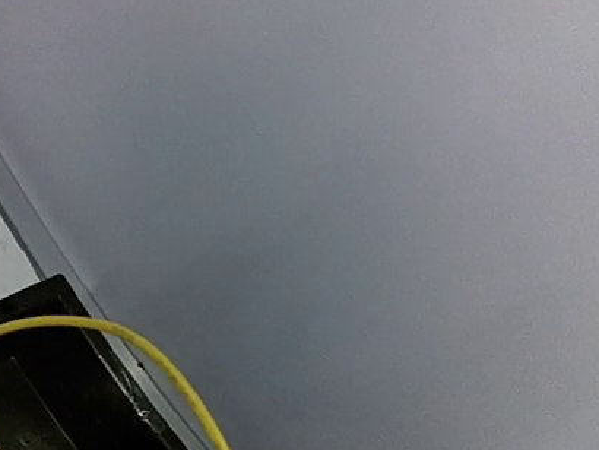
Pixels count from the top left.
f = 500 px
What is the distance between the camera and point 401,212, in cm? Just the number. 21.0
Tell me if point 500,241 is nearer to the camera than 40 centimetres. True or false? true
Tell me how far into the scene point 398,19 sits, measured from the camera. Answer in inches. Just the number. 7.3
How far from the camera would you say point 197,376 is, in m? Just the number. 0.290
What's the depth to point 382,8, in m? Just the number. 0.188
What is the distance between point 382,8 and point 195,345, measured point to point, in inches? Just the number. 8.1
